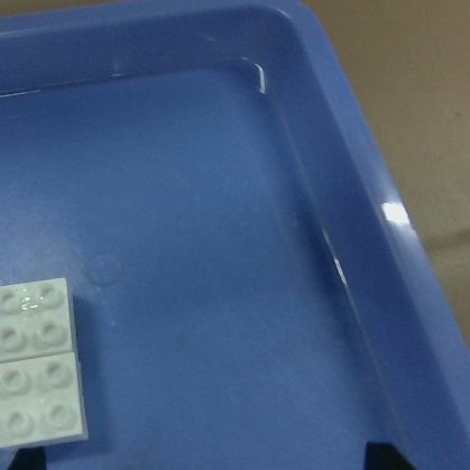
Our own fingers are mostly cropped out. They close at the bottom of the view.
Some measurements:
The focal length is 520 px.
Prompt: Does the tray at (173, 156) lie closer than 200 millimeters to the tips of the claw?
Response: yes

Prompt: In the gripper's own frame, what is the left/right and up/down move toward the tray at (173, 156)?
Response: left: 8 millimeters, then up: 107 millimeters

